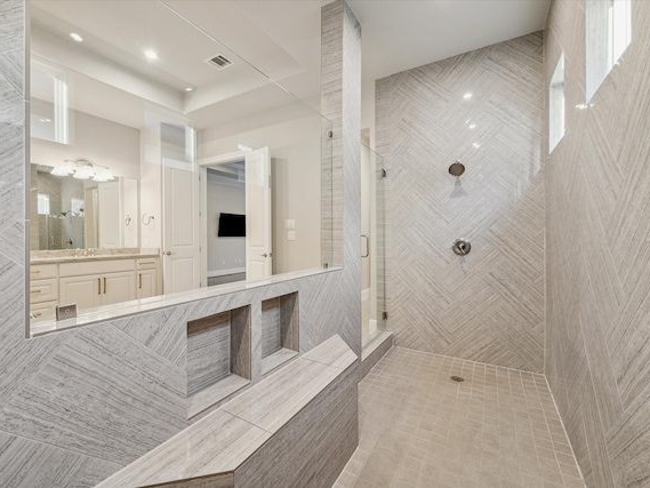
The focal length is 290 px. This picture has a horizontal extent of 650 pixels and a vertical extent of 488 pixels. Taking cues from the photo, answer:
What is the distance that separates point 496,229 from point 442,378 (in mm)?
1518

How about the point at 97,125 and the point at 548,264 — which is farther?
the point at 548,264

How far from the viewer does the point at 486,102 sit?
2.91 m

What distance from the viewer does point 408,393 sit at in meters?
2.37

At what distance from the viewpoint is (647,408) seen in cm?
98

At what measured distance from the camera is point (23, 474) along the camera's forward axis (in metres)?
0.74

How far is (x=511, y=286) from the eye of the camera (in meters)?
2.84

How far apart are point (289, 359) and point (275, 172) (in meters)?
1.69

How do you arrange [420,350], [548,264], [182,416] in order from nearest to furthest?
[182,416] < [548,264] < [420,350]

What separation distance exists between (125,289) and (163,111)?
1194 millimetres

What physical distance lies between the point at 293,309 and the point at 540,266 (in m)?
2.36

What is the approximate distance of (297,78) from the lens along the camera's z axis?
132 inches

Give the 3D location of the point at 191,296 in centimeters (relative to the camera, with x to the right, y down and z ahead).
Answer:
(-60, 23, 127)

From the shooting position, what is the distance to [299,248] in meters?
2.54

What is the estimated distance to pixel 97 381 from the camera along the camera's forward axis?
2.86 feet

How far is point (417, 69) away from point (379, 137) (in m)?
0.80

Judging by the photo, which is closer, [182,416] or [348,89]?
[182,416]

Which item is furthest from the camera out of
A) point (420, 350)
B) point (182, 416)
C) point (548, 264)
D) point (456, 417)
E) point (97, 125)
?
point (420, 350)

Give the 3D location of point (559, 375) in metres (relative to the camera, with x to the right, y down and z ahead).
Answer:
(1.70, 0.95, 2.16)

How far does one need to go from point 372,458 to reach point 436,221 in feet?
7.46

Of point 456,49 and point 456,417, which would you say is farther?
point 456,49

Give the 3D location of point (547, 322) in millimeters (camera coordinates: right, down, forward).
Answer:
(1947, 691, 2600)

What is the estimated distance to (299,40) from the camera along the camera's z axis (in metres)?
2.72
